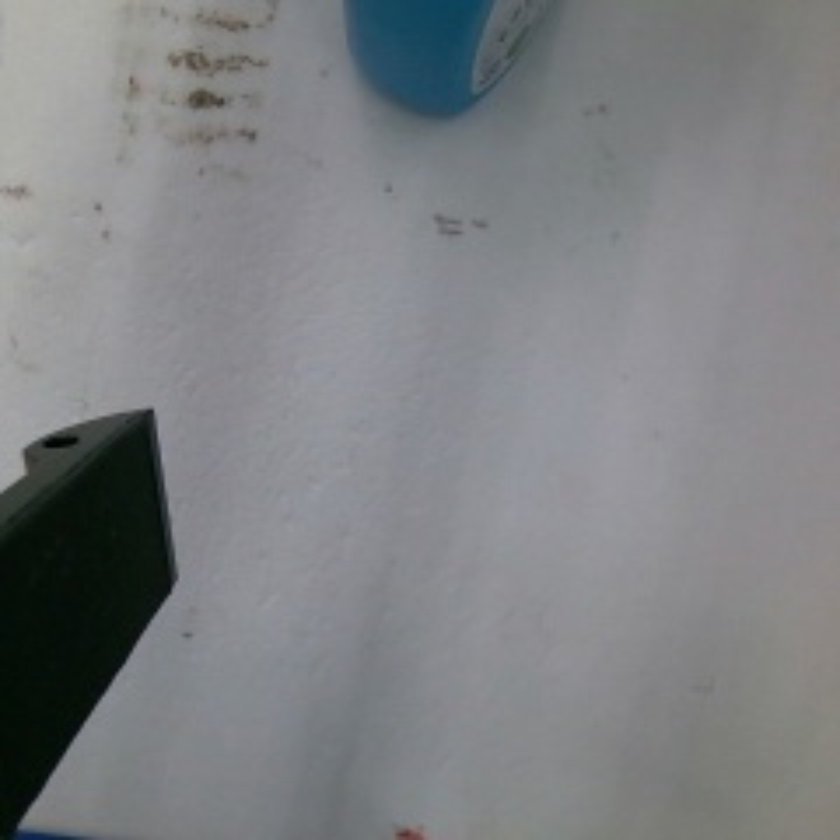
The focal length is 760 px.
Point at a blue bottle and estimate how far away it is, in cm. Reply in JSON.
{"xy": [432, 47], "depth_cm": 18.7}
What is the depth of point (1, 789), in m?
0.064
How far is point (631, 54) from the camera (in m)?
0.235
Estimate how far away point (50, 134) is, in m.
0.220
